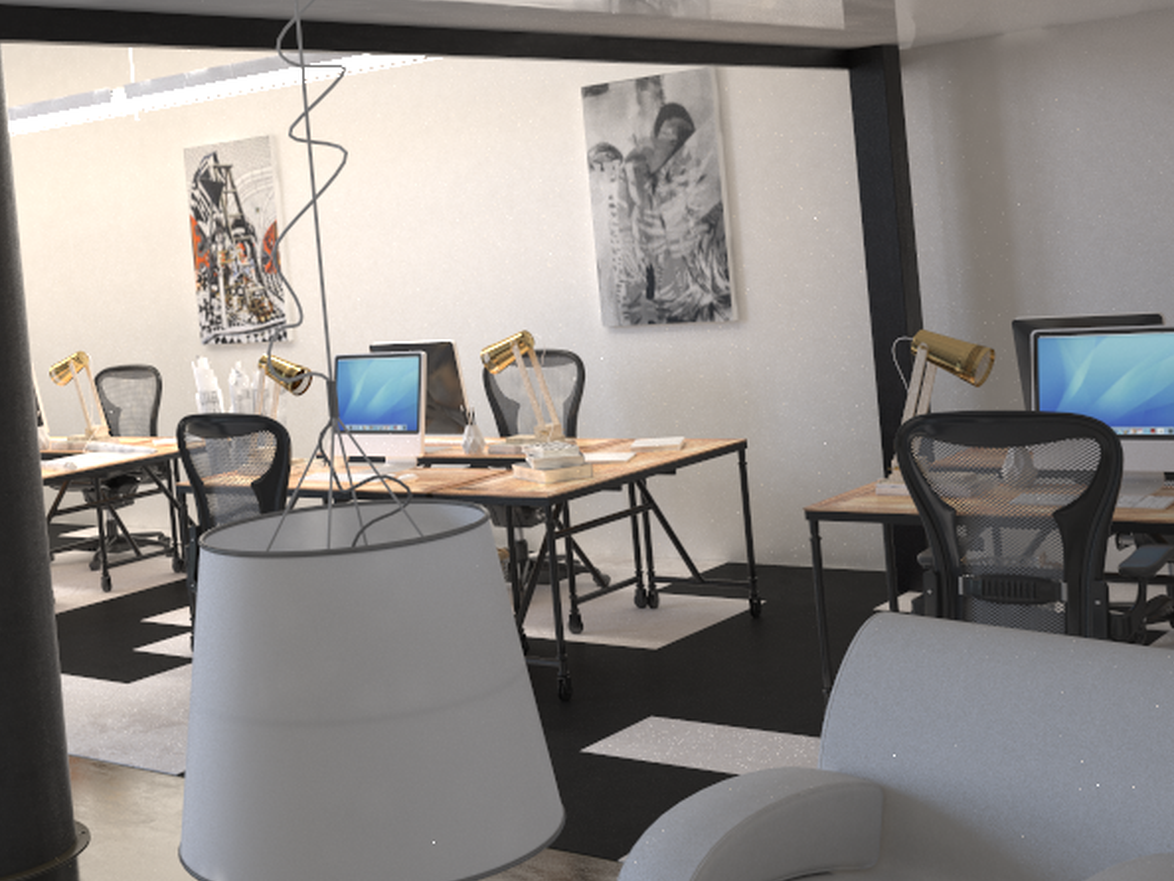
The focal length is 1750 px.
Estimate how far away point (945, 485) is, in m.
5.433
